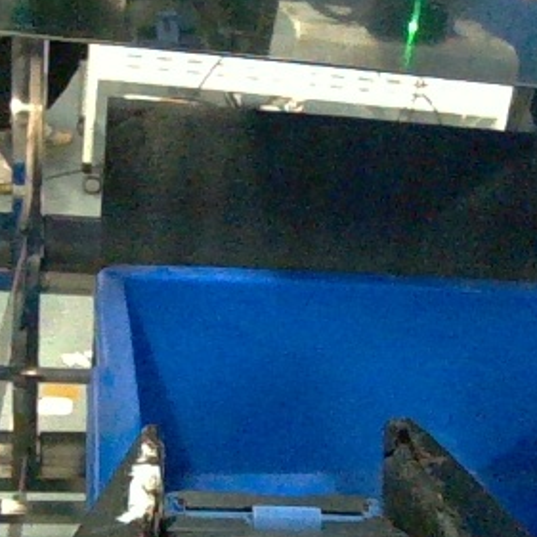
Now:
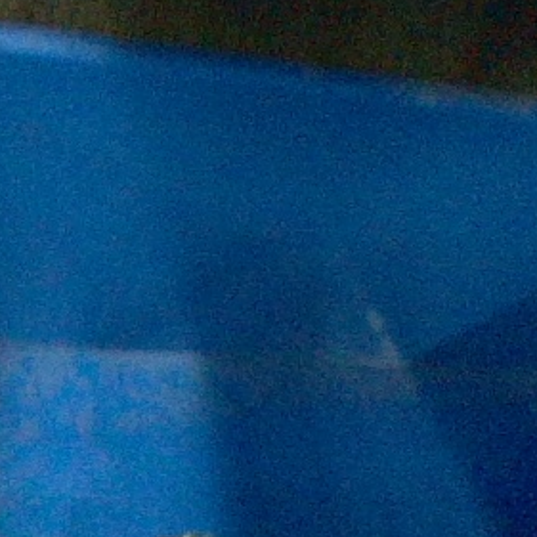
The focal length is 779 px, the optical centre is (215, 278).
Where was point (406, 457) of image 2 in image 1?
out of view
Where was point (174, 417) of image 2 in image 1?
hidden
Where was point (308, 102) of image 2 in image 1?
[394, 297]
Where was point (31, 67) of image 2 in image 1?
[230, 290]
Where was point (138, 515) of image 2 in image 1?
out of view
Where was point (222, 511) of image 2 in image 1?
out of view
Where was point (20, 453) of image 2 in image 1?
out of view
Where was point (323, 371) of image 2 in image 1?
hidden
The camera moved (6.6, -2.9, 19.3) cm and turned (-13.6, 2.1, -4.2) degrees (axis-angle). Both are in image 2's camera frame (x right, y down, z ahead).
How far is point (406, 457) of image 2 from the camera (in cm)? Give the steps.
Match in image 1: out of view, so can't triangulate
Estimated depth: about 39.9 cm
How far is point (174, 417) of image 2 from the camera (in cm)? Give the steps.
Match in image 1: hidden, so can't triangulate
Estimated depth: about 38.4 cm
